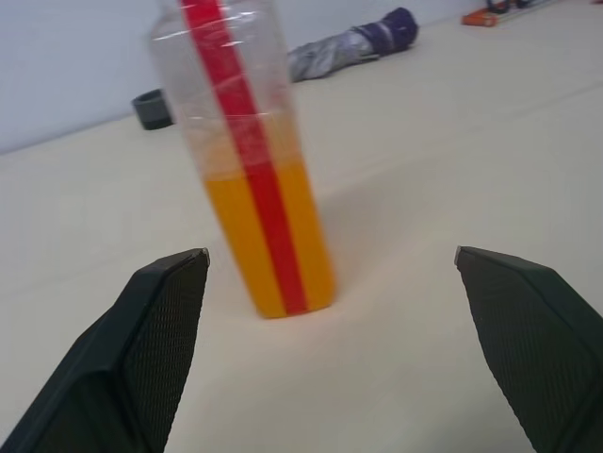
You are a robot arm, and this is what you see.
Prompt: How far back from the lens is the drink at (268,236)? (Unit: centimetres)
Response: 15.7 cm.

Prompt: Of pixel (567,293) and pixel (269,305), which is a longer way from the camera?
Response: Pixel (269,305).

Prompt: how far away is the drink at (268,236) from pixel (567,293)
(Unit: centimetres)
Response: 10.9 cm.

Prompt: Can you estimate how far pixel (514,389) is from pixel (188,296)? (Unit: centimetres)
Response: 7.4 cm.

Prompt: Identify whichever of pixel (276,162) and pixel (514,389) lies farther from the camera.
Response: Pixel (276,162).

Prompt: Camera distance of pixel (188,296)? (Unit: centimetres)
Response: 8.7 cm.

Prompt: distance from camera to pixel (553,286)? (Unit: centimetres)
Response: 7.1 cm.

